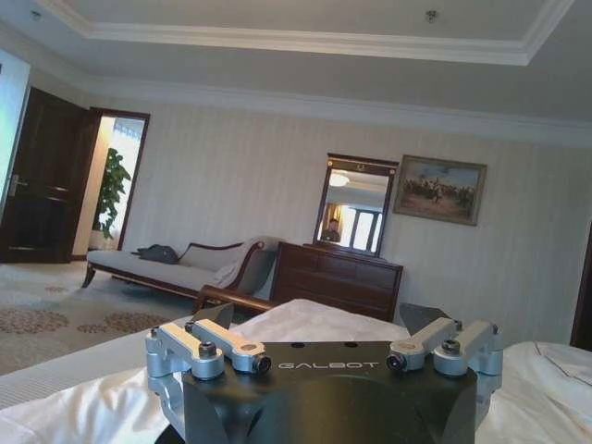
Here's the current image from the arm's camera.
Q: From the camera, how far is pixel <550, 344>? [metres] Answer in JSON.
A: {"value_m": 1.54}
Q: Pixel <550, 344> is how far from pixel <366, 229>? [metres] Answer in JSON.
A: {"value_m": 2.16}
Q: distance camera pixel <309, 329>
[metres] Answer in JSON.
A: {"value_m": 1.32}
